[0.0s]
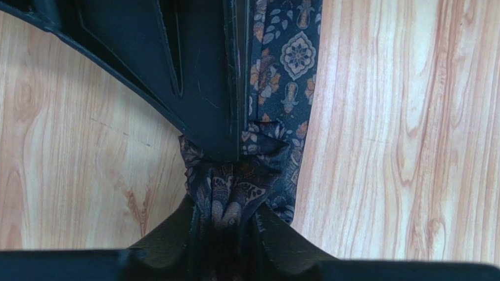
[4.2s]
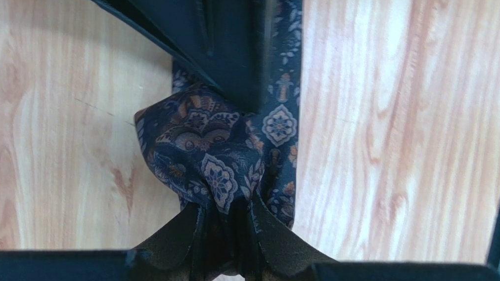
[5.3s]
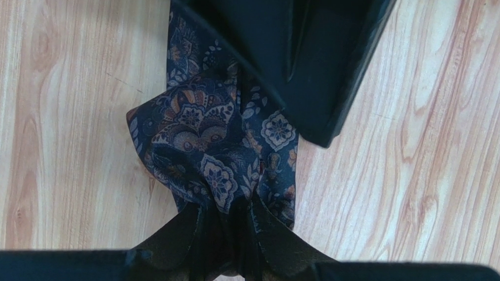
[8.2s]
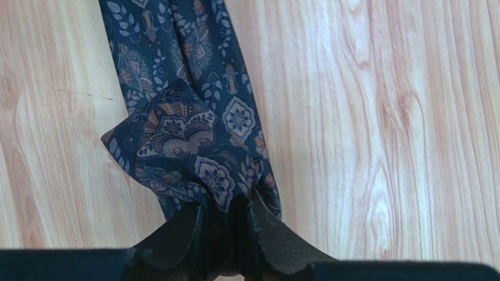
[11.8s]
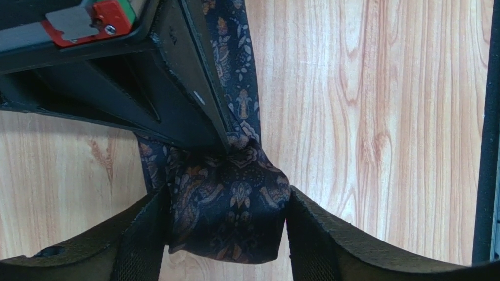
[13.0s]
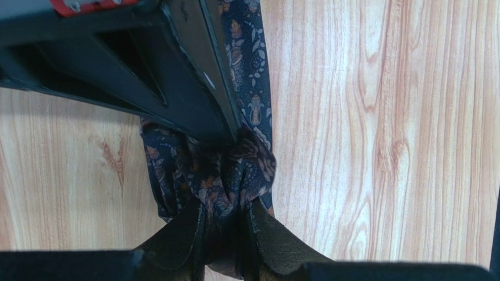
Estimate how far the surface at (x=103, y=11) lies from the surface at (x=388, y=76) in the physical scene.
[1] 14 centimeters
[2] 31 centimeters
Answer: 1
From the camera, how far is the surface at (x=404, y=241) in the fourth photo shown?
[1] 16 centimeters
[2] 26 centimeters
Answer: 1
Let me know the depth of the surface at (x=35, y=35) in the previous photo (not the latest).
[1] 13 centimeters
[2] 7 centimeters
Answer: 2
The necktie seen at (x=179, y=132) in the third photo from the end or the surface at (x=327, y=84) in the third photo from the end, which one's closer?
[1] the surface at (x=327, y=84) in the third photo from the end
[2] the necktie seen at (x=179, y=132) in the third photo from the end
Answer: 2
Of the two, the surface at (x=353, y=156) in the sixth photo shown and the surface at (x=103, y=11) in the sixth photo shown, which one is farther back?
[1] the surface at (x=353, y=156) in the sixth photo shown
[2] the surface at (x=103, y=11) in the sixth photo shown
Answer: 1
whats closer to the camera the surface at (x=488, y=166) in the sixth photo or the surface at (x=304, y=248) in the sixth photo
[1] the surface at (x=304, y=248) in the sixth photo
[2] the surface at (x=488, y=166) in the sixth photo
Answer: 1
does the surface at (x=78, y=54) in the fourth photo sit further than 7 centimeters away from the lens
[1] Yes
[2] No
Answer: 1
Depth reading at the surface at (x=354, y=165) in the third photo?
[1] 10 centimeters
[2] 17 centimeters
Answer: 2
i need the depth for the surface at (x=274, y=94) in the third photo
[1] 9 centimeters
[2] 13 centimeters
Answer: 2
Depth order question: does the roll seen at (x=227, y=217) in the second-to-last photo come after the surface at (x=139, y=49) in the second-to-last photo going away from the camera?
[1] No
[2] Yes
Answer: 2
